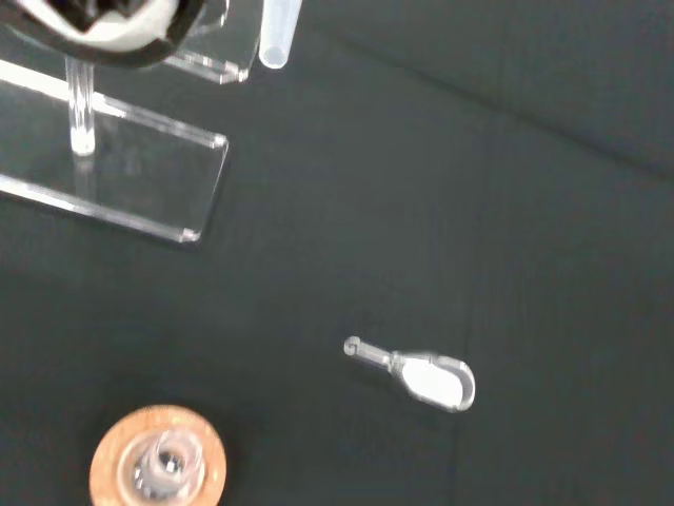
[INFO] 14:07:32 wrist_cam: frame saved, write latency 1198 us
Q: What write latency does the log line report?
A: 1198 us
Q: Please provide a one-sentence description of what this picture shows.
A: The picture shows a dark surface viewed from above, with a small scoop-shaped object, a round item at the lower left, and several transparent pieces at the upper left.
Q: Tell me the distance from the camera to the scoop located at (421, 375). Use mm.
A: 495
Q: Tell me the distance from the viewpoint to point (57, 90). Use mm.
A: 492
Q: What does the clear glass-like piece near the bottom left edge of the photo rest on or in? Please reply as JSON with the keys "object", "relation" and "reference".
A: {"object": "clear glass-like piece", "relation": "on", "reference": "round wooden-looking base"}
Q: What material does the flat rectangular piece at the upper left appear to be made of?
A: It appears to be made of clear plastic, such as acrylic.
